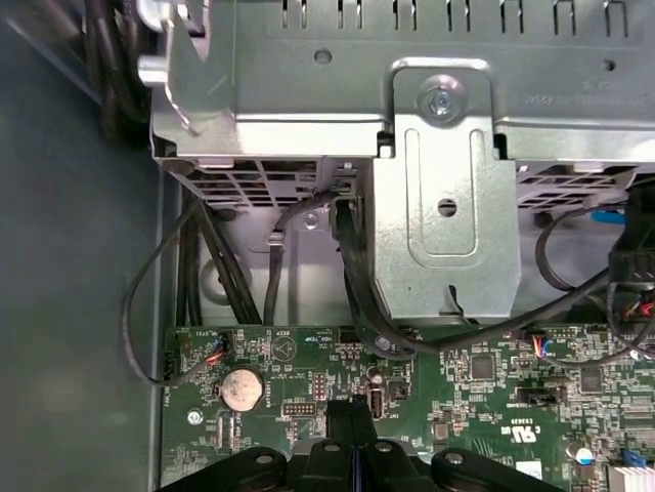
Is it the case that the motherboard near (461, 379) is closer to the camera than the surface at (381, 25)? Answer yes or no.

no

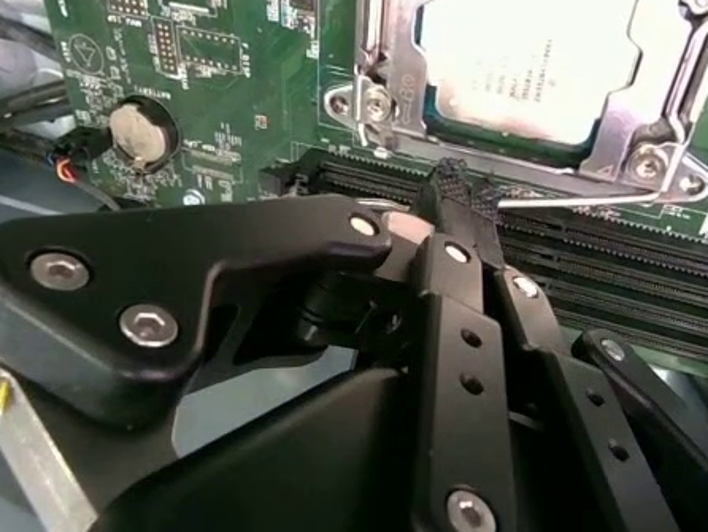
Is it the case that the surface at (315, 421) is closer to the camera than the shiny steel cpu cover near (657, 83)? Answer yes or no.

yes

